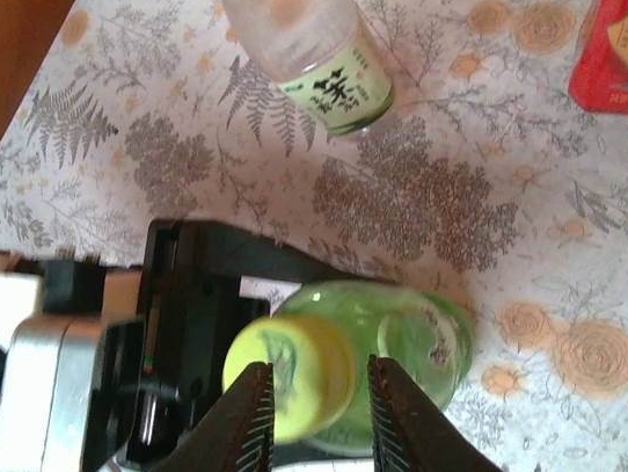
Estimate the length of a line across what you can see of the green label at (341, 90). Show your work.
Real span ≈ 5.2 cm
Opposite edges: (311, 113), (381, 61)
Span in pixels = √((381 − 311)² + (113 − 61)²) = 87 px
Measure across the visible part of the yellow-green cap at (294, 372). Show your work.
Real span ≈ 3.2 cm
Opposite edges: (248, 325), (338, 417)
Span in pixels = √((338 − 248)² + (417 − 325)²) = 129 px
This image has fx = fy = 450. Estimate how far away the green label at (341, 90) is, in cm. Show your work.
Depth = focal length × real span ÷ span in pixels = 450 × 5.2 ÷ 87 = 26.9 cm
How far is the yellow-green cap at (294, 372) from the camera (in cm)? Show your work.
Depth = focal length × real span ÷ span in pixels = 450 × 3.2 ÷ 129 = 11.2 cm
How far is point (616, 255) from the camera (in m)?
0.272
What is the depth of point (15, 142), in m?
0.547
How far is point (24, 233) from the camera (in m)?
0.510
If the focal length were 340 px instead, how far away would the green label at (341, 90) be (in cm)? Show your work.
Depth = focal length × real span ÷ span in pixels = 340 × 5.2 ÷ 87 = 20.3 cm
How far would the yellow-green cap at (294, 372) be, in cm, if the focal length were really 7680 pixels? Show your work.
Depth = focal length × real span ÷ span in pixels = 7680 × 3.2 ÷ 129 = 190.5 cm
